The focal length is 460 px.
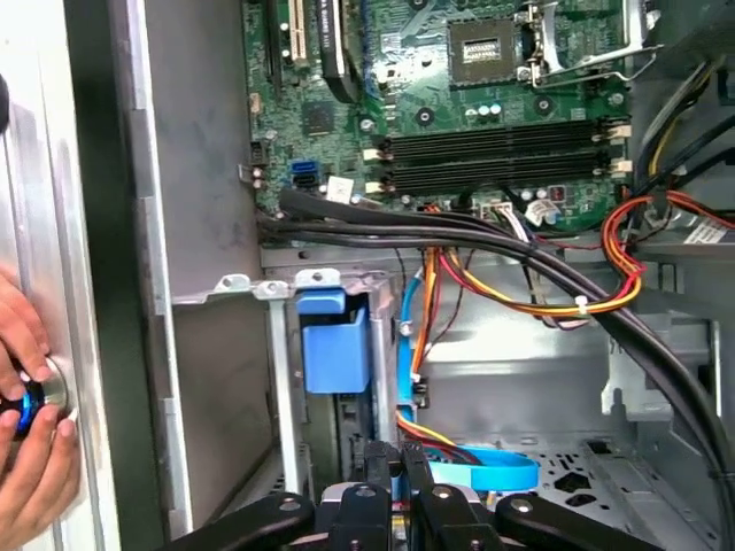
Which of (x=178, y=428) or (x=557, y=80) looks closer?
(x=178, y=428)

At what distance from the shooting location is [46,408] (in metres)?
0.352

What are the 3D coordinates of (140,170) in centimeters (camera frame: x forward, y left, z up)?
(16.6, 8.4, 4.1)

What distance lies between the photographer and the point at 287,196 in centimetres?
24.8

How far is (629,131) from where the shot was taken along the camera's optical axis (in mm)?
263

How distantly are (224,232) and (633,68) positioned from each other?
26.3cm

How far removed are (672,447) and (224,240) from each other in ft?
0.930

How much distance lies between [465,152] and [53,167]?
321mm

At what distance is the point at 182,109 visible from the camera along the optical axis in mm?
236

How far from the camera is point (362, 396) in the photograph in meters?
0.178

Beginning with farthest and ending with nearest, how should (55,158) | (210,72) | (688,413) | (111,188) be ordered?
(55,158), (210,72), (688,413), (111,188)

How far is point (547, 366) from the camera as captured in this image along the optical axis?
1.030 ft

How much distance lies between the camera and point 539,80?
0.281 metres

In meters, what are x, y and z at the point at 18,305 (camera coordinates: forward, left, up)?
(0.353, 0.274, -0.020)

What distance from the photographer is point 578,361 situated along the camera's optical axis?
311 mm

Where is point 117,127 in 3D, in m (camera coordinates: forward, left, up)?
(0.161, 0.090, 0.055)

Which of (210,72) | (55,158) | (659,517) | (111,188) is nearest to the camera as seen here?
(111,188)

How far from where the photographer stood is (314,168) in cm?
30.3

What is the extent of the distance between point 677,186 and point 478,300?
0.142 m

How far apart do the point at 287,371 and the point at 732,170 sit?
298mm

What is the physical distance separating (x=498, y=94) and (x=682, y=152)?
4.44 inches

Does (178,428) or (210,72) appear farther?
(210,72)

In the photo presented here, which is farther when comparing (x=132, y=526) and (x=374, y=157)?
(x=374, y=157)
